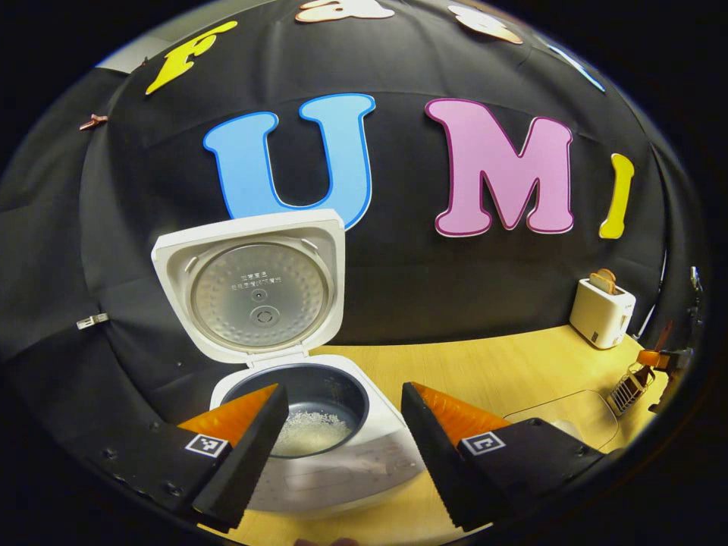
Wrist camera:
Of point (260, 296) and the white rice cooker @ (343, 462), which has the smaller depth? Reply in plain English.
That would be the white rice cooker @ (343, 462).
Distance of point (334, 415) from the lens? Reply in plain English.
I'd estimate 35 cm.
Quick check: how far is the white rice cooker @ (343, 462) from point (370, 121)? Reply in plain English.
Roughly 55 cm in a straight line.
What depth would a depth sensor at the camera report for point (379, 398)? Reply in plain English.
About 28 cm from the camera.
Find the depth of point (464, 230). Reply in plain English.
I'd estimate 44 cm.
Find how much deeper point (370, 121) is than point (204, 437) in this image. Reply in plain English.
29 cm.
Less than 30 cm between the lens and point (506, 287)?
Nope.
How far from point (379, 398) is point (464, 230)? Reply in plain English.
36 cm
